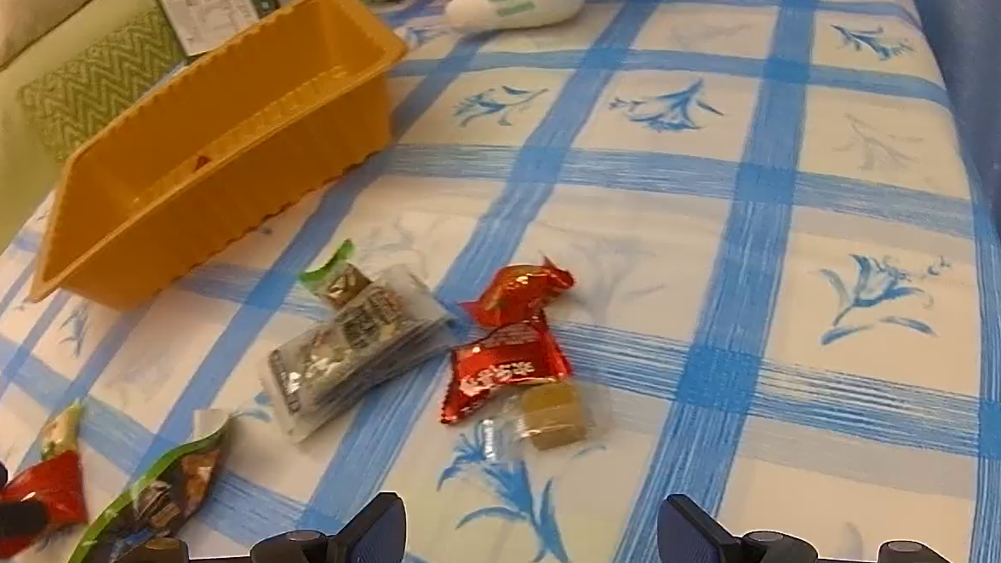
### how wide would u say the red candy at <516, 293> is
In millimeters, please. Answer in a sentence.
The real width of the red candy at <516, 293> is roughly 24 millimeters.

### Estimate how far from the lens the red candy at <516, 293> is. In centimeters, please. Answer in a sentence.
From the viewpoint of this photo, the red candy at <516, 293> is 25.8 centimeters away.

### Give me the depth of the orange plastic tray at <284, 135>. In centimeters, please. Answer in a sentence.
The orange plastic tray at <284, 135> lies at roughly 32.3 centimeters from the camera.

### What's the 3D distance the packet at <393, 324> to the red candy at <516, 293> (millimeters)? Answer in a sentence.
The actual distance between the packet at <393, 324> and the red candy at <516, 293> is close to 52 millimeters.

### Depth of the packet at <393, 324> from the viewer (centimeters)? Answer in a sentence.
In camera coordinates, the packet at <393, 324> has a depth of 26.0 centimeters.

